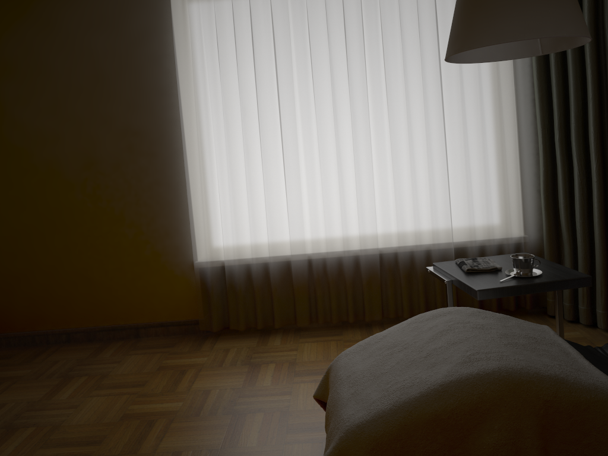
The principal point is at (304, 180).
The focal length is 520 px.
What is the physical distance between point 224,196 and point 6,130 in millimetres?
1490

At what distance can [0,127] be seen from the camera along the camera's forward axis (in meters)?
3.38

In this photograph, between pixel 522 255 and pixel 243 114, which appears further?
pixel 243 114

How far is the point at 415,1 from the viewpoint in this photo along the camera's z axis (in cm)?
314

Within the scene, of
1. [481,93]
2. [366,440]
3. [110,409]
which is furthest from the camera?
[481,93]

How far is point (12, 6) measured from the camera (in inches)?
131

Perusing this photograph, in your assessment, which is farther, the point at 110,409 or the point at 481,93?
the point at 481,93

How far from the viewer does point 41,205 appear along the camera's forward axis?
3.41 meters

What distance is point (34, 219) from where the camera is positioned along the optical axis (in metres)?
3.42

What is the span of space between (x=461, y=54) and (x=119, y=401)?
222 cm

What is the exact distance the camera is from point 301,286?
326cm

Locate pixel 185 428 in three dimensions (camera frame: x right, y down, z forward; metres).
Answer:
(-0.51, 1.06, 2.25)

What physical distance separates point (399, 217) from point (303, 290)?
75 centimetres

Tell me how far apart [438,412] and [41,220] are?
291 cm

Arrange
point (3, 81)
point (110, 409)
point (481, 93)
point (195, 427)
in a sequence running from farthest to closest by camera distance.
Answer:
1. point (3, 81)
2. point (481, 93)
3. point (110, 409)
4. point (195, 427)

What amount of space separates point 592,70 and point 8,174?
11.6ft

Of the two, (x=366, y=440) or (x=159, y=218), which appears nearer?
(x=366, y=440)

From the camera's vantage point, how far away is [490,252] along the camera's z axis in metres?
3.20

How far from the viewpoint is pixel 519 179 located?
10.4 feet

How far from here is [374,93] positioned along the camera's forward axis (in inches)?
125

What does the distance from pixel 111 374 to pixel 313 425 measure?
51.4 inches

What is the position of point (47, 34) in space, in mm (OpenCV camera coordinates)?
(-1625, -930, 3327)

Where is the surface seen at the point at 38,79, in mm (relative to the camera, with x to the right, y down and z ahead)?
(-1698, -645, 3351)
